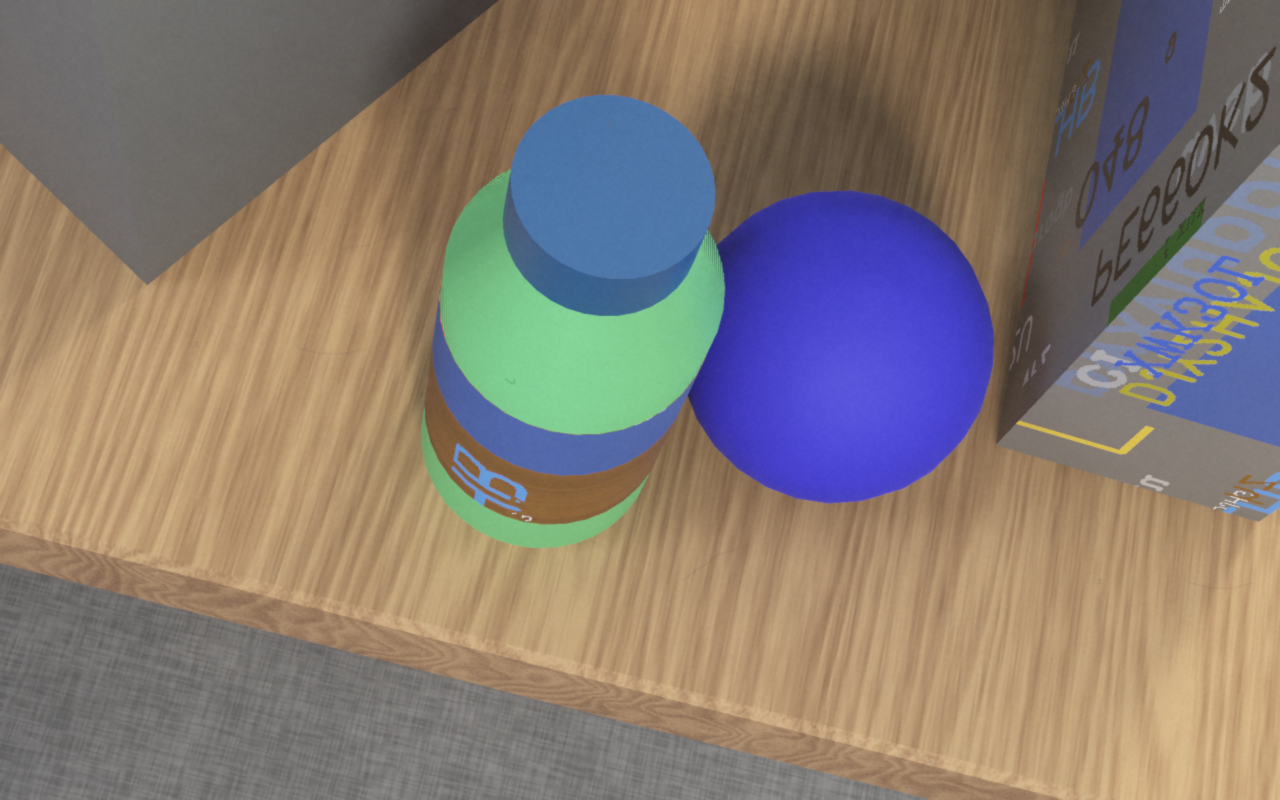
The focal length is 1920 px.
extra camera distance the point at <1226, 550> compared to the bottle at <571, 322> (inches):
4.0
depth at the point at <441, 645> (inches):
14.3
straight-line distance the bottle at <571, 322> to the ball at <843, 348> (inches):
2.4
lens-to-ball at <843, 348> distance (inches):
13.0
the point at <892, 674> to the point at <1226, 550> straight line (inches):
3.0
